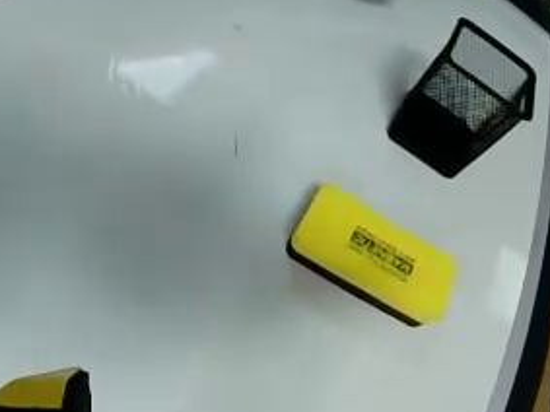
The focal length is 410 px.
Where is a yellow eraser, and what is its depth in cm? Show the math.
Pixel: (346, 241)
Opposite edges: (304, 216), (447, 302)
Size in the image = sqrt((447 - 304)^2 + (302 - 216)^2) = 167 px
Physical size: about 11.5 cm
Depth = focal length * physical size / size in the image = 410 * 11.5 / 167 = 28.2 cm
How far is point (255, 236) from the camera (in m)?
0.26
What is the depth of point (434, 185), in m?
0.33
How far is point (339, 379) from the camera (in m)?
0.24
